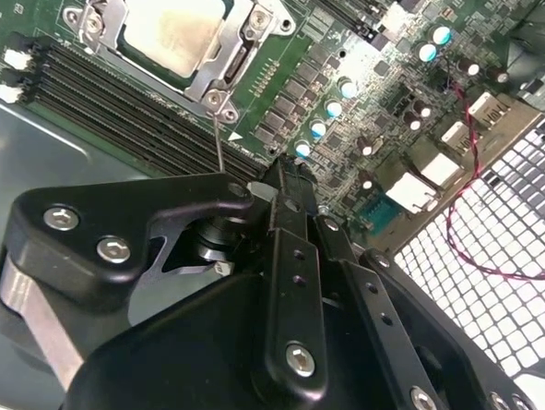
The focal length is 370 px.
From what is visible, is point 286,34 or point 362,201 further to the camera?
point 362,201

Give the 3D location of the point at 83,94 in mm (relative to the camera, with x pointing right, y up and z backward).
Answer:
(-107, 62, -201)

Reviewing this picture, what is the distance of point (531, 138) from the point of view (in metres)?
0.166

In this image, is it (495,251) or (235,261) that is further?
(495,251)

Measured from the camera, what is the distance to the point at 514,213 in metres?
0.154

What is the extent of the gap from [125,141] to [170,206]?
14.6cm

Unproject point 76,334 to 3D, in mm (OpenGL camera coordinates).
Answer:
(-34, -22, -62)

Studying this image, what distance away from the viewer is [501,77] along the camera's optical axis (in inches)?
7.08

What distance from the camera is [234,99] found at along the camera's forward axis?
201 millimetres

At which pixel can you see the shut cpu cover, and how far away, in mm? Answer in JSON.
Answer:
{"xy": [231, 19], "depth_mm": 174}

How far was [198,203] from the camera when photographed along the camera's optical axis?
9.6 cm

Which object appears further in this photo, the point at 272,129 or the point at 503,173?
the point at 272,129

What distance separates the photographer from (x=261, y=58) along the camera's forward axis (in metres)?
0.190

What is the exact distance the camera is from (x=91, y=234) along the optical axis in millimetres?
69

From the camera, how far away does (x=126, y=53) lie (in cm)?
18.5

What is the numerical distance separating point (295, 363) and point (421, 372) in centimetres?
2.8

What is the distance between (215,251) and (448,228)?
12.4 cm

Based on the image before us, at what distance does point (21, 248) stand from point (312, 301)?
0.057 metres
